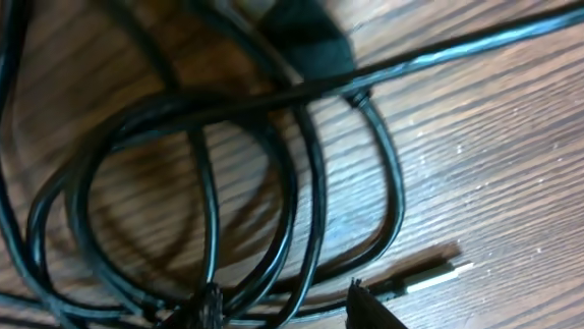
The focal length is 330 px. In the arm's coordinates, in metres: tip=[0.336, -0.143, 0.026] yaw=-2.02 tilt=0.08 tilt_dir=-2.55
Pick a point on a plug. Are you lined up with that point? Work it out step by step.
Plug: at (429, 281)
Where the gripper would land: (281, 240)
Gap right in the image: about 0.063 m
Gap up in the image: about -0.027 m
Image right, in the arm's axes = (cos(yaw), sin(yaw)) = (cos(-2.02), sin(-2.02)) = (-0.434, -0.901)
Image up, in the arm's axes = (-sin(yaw), cos(yaw)) = (0.901, -0.434)
Move = gap right * image right + gap up * image up = 0.063 * (-0.434, -0.901) + (-0.027) * (0.901, -0.434) = (-0.052, -0.045) m
New position = tip + move = (0.336, -0.143) + (-0.052, -0.045) = (0.284, -0.188) m
Length of the move = sqrt((-0.052)^2 + (-0.045)^2) = 0.069 m
Lined up (within 0.02 m)? 0.069 >= 0.02, so no
